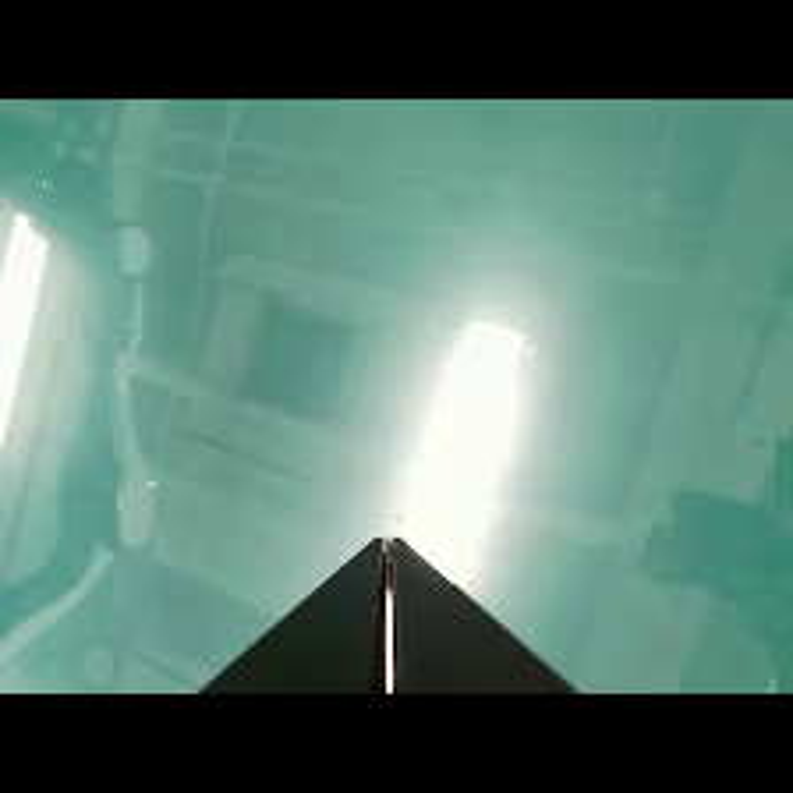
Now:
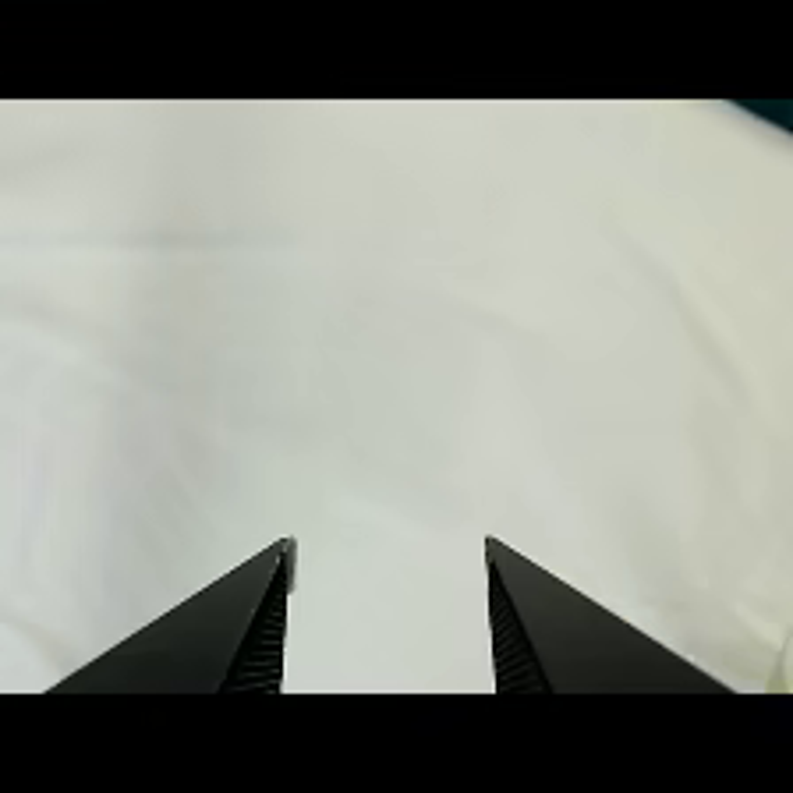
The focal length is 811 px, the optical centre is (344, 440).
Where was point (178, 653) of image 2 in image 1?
on the gripper
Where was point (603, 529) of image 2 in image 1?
out of view
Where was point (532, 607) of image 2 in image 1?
on the gripper
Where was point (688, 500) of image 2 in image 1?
out of view
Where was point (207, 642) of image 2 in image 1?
on the gripper
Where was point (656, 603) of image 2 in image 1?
out of view
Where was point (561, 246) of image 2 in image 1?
out of view
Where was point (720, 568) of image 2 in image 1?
out of view
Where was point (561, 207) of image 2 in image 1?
out of view
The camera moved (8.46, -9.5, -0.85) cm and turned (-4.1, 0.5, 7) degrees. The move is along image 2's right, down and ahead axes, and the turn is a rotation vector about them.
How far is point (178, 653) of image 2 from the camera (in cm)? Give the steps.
Same point in image 1: it moves with the camera, so can't triangulate
Depth by eye ~ 11.4 cm
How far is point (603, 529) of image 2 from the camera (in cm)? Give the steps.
Same point in image 1: out of view, so can't triangulate
Depth by eye ~ 31.4 cm
